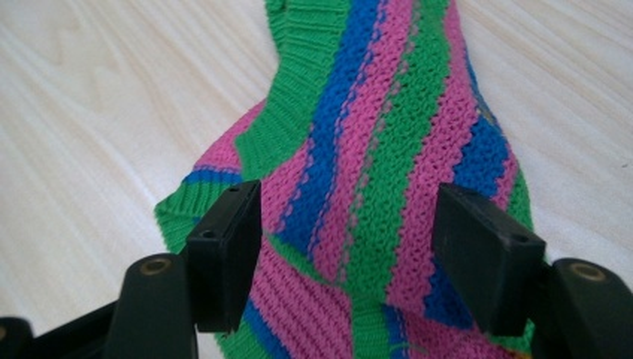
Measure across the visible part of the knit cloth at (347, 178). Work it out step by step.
True span: about 13.3 cm
Endpoints: (185, 178), (523, 178)
Apparent span = 523 - 185 = 338 px
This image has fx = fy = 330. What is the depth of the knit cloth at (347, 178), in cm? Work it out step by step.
Distance = focal length * true span / apparent span = 330 * 13.3 / 338 = 13.0 cm
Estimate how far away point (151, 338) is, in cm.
4.8
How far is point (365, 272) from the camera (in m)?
0.108
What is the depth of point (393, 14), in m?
0.137
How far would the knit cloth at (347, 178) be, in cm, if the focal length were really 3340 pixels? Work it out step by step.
Distance = focal length * true span / apparent span = 3340 * 13.3 / 338 = 131.4 cm
